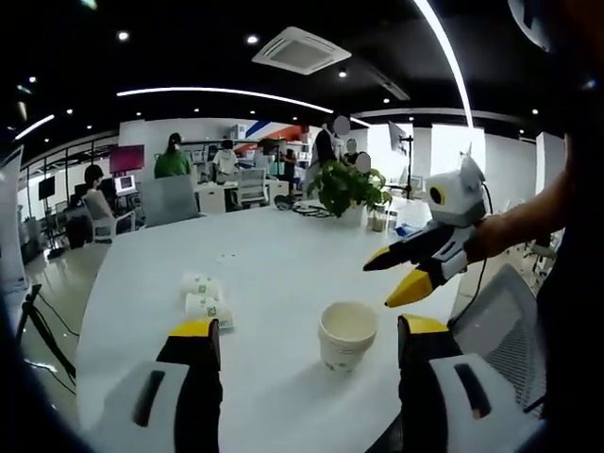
farther from viewpoint pixel [379, 106] vs the potted plant: pixel [379, 106]
pixel [298, 132] z-depth: 6.47 m
pixel [328, 276] depth value: 0.52 m
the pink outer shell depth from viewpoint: not in this picture
